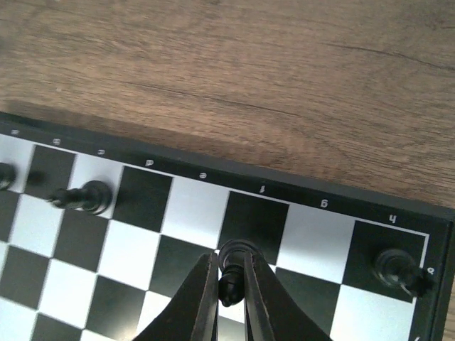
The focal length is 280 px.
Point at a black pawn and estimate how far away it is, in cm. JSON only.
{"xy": [397, 269], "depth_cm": 11.6}
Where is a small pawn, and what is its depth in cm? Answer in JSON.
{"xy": [92, 198], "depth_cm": 14.7}
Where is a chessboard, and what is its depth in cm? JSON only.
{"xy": [86, 276], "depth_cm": 15.6}
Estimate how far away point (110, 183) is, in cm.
15.8
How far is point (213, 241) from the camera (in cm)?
14.4
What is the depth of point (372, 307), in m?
0.13
